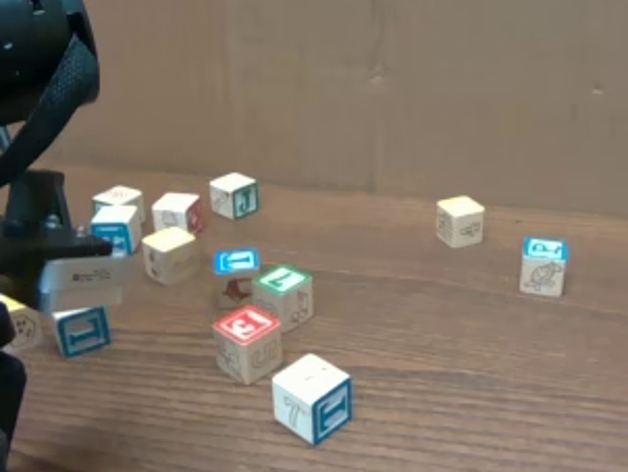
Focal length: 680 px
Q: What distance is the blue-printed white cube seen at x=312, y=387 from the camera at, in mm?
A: 351 millimetres.
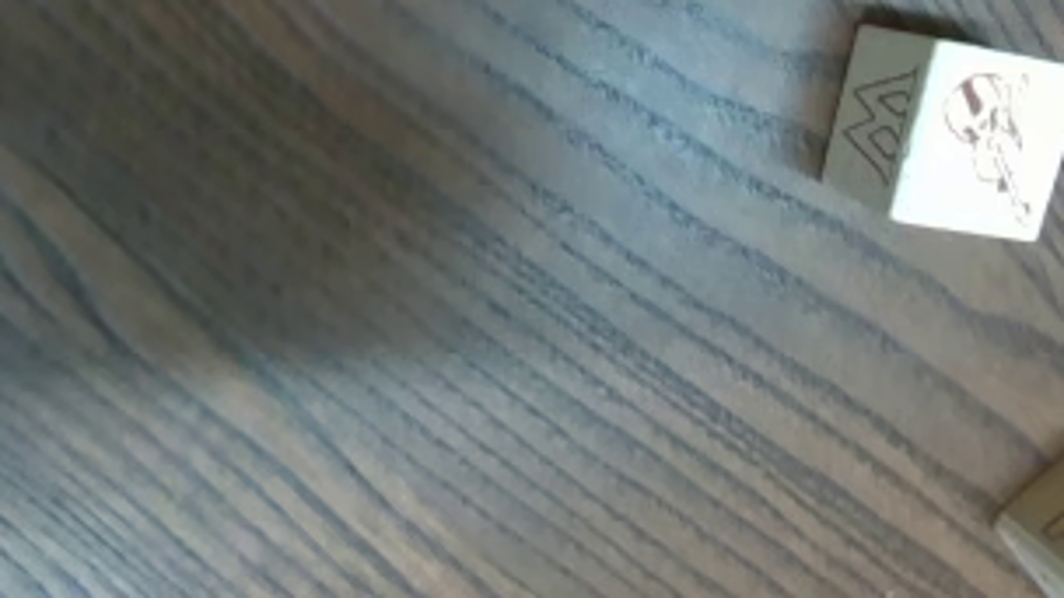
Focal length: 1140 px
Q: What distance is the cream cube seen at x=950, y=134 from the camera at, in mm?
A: 190 millimetres.
